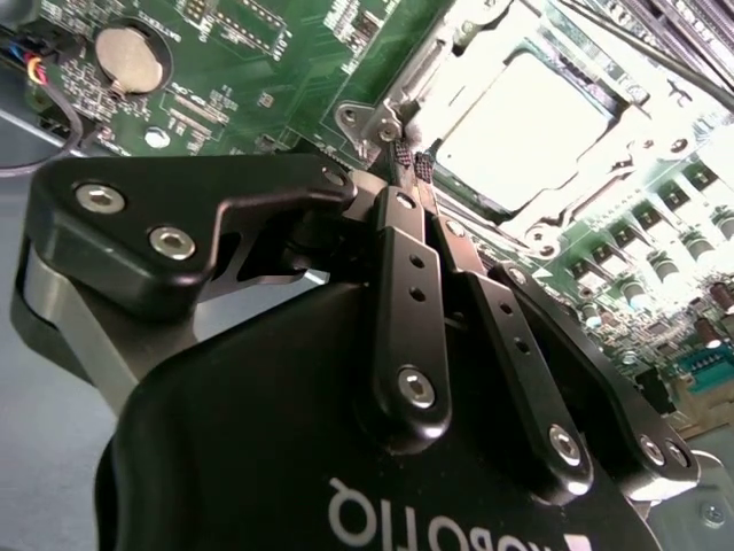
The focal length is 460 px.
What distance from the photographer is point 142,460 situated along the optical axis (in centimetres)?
5.3

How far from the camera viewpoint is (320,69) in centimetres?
14.2

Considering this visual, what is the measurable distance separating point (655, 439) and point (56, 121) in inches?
7.65

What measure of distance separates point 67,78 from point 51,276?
0.364 feet

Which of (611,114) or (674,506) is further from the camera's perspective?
(674,506)

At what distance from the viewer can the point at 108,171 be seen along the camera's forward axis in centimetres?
7.9

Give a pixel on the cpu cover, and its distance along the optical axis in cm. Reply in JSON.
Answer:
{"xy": [443, 63], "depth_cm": 13.2}

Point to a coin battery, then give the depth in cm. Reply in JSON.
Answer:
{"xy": [129, 56], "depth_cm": 13.7}

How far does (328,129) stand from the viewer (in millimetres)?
155

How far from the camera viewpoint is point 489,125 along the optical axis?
142mm

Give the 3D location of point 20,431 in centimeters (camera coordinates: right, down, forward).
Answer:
(-20.4, 9.3, 26.6)

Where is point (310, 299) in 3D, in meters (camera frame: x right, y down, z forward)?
(-0.010, 0.005, 0.088)

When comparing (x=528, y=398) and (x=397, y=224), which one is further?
(x=397, y=224)

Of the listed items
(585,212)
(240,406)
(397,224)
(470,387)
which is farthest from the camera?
(585,212)

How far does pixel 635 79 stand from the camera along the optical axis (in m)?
0.134

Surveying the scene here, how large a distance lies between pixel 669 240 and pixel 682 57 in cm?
7.0

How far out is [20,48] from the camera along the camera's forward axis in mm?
127

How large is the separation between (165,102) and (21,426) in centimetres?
23.3

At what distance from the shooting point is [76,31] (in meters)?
0.139
